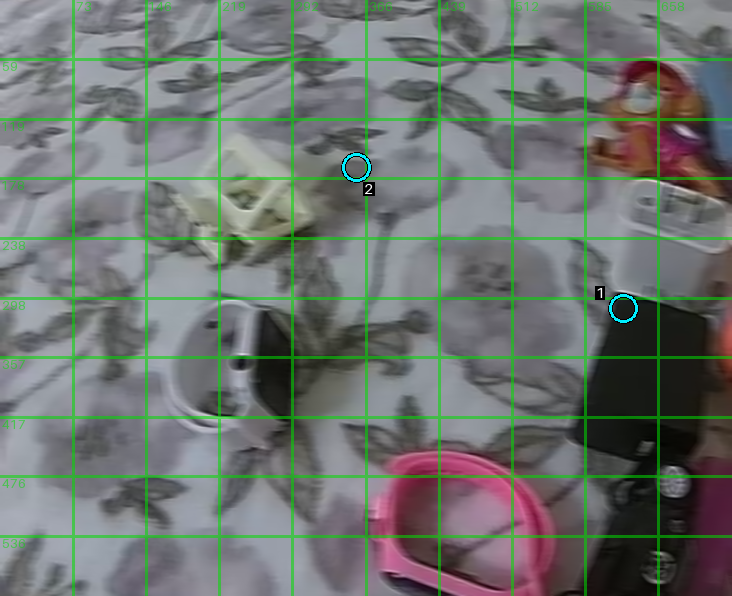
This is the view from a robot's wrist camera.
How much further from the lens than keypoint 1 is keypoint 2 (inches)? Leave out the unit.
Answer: 3.8
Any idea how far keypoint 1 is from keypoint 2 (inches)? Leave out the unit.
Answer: 5.9
